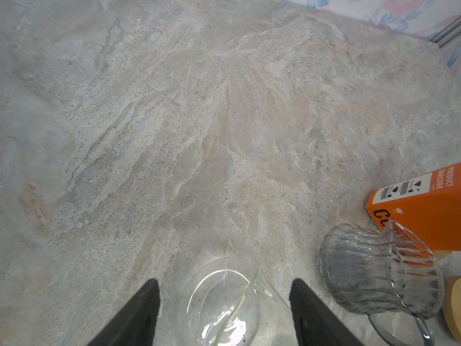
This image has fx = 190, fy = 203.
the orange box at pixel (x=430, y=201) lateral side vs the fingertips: right
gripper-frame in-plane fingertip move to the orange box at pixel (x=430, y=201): 268 mm to the right and 51 mm down
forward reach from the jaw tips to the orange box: 148 mm
